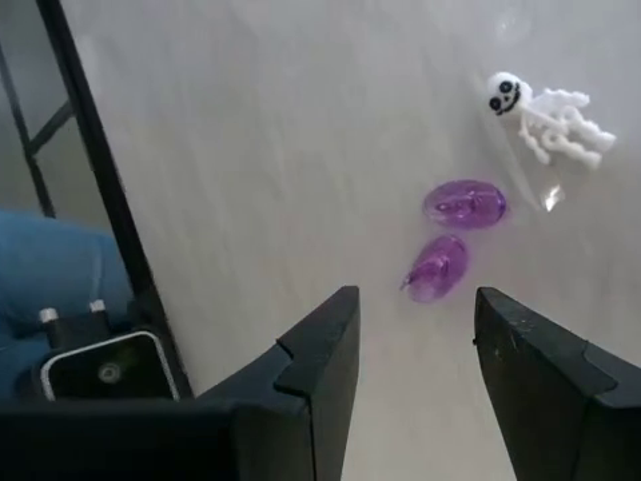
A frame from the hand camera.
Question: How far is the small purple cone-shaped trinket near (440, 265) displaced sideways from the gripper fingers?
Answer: 0.2 in right.

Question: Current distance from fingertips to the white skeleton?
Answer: About 2.3 in.

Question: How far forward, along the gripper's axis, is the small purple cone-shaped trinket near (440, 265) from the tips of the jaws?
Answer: About 1.0 in.

